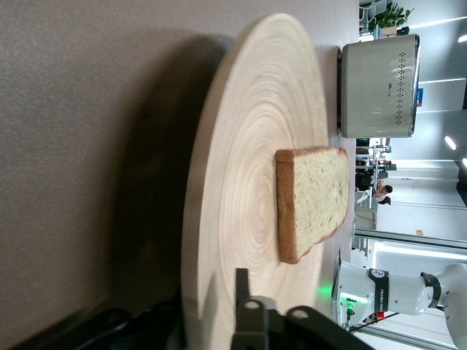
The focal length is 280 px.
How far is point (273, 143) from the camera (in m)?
0.253
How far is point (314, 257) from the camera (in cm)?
39.3
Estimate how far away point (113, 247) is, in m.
0.129
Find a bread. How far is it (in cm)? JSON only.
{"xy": [311, 175], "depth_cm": 29.8}
